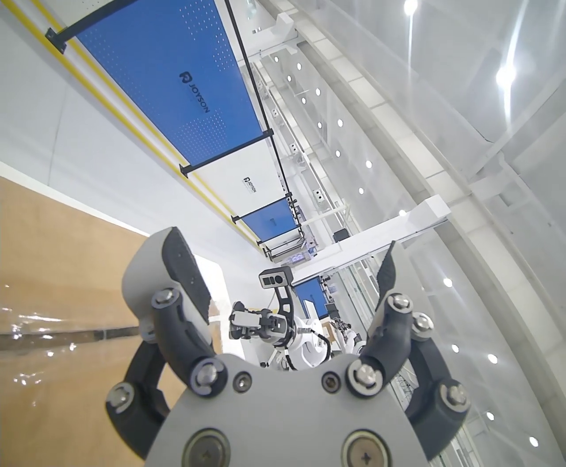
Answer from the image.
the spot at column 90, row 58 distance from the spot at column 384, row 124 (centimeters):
672
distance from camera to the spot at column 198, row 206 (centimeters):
250
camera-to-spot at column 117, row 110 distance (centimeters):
157
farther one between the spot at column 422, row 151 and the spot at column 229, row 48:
spot at column 422, row 151
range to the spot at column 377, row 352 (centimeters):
7
